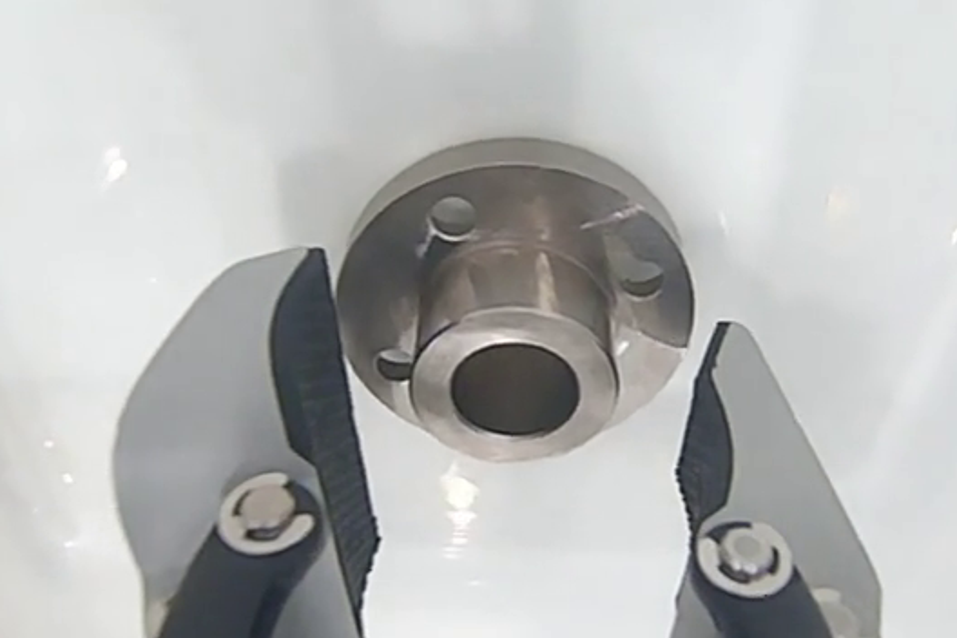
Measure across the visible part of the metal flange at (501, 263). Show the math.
Actual span ≈ 4.7 cm
Opposite edges: (462, 146), (564, 452)
Span in pixels = √((564 - 462)² + (452 - 146)²) = 323 px
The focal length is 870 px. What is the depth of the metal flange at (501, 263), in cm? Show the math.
Distance = focal length × actual span / span in pixels = 870 × 4.7 / 323 = 12.7 cm
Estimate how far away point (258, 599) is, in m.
0.080
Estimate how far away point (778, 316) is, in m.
0.147
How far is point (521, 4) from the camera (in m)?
0.114
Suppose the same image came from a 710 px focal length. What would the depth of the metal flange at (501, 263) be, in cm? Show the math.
Distance = focal length × actual span / span in pixels = 710 × 4.7 / 323 = 10.3 cm
